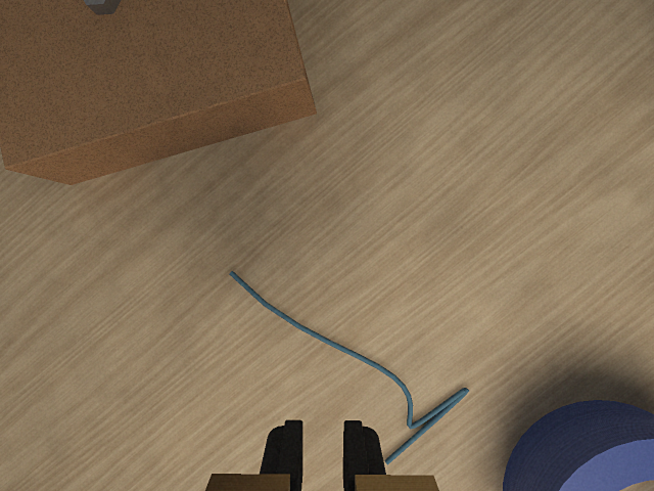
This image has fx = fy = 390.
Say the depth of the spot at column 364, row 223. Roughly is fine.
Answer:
24 cm.
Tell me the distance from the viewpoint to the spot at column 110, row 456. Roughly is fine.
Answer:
25 cm.
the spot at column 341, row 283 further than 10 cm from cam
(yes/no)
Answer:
Yes.
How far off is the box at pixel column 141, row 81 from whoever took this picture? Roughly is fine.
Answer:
20 cm.
